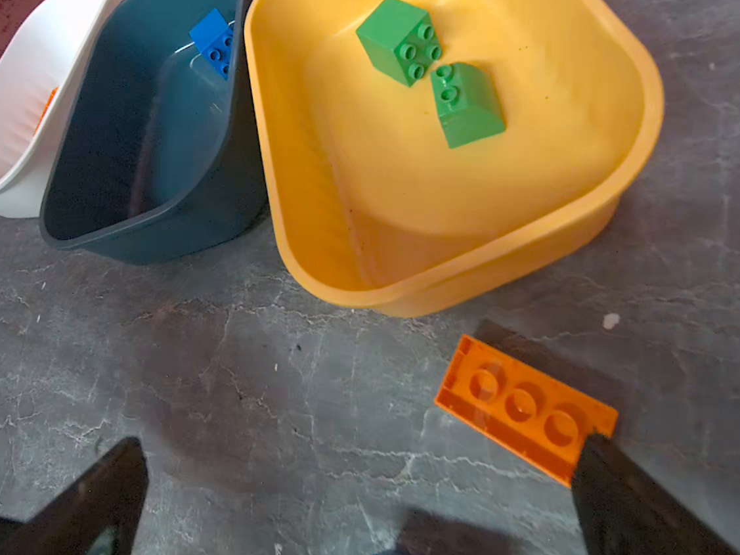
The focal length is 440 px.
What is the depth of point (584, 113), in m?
0.22
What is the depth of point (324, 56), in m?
0.33
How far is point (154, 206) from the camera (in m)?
0.36
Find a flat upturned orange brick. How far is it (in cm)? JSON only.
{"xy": [526, 410], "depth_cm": 18.1}
